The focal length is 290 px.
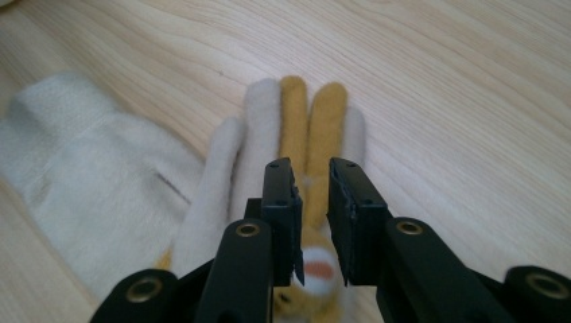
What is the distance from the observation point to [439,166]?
17.3 cm

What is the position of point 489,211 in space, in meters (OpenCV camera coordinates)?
(0.115, 0.029, 0.163)

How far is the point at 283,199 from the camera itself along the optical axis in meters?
0.076

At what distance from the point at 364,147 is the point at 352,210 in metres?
0.109

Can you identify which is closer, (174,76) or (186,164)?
(186,164)

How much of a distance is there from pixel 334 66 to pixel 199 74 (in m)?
0.092

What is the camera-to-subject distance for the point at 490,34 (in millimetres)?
198

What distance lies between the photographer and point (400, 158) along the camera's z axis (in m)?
0.176

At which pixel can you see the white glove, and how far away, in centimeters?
[88,167], 15.5 centimeters

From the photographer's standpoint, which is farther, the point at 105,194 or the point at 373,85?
the point at 373,85

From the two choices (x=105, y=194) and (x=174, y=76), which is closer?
(x=105, y=194)

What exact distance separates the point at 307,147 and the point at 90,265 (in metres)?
0.134

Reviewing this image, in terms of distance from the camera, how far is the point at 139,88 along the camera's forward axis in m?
0.201

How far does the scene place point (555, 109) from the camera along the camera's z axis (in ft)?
0.587

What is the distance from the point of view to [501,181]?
0.168 metres

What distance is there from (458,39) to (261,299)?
22.0 centimetres

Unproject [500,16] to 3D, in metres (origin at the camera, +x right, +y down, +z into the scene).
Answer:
(0.149, -0.100, 0.202)

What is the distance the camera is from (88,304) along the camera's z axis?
0.161 meters
